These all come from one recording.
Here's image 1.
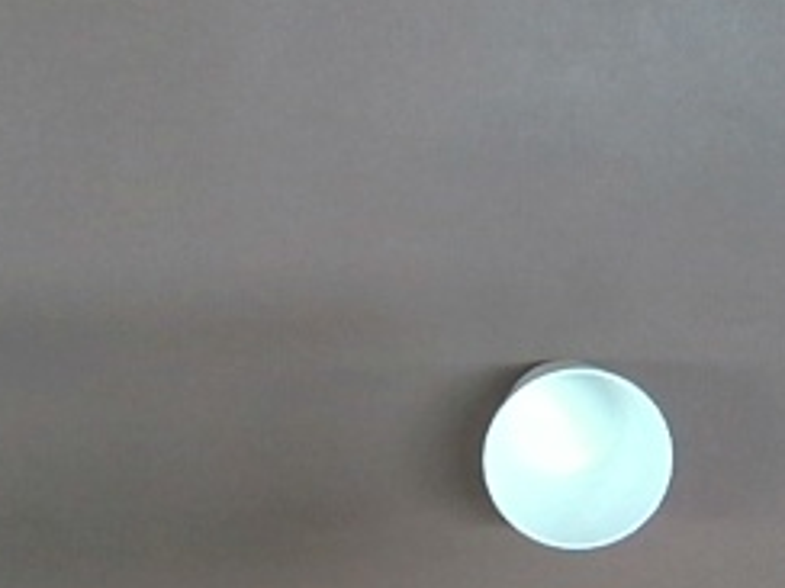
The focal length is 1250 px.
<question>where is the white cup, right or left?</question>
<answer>right</answer>
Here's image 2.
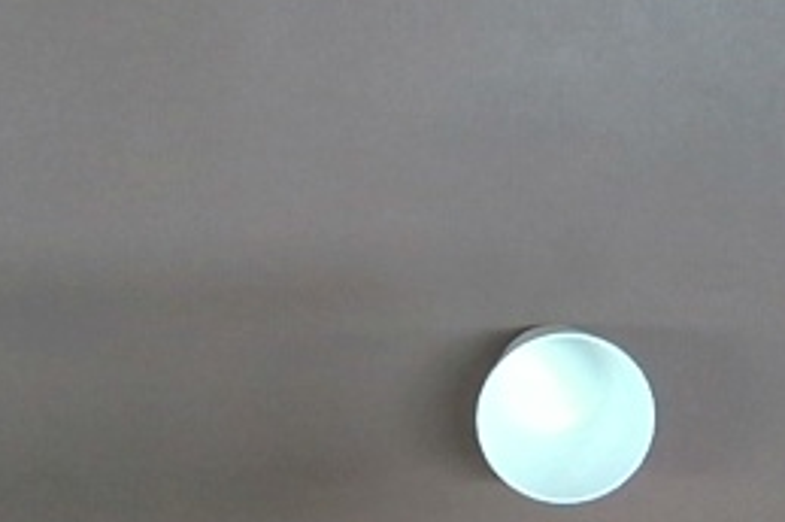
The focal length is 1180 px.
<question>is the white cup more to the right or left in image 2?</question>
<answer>right</answer>
